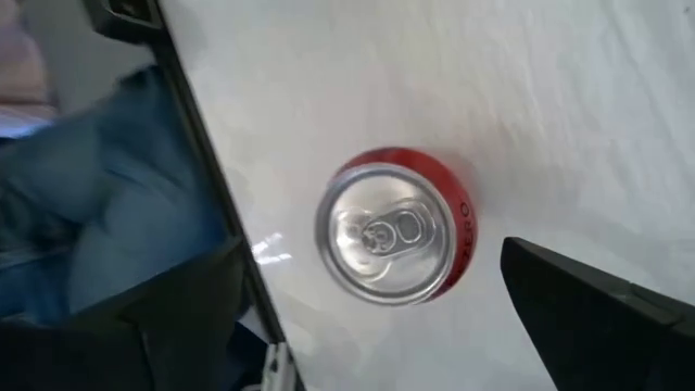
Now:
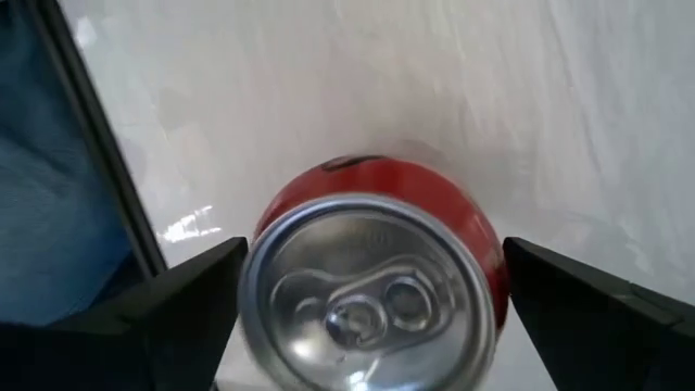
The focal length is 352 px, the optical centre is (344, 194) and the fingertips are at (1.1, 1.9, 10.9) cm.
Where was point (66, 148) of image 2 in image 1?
[180, 169]
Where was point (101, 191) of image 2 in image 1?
[207, 204]
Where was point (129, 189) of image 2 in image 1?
[231, 207]
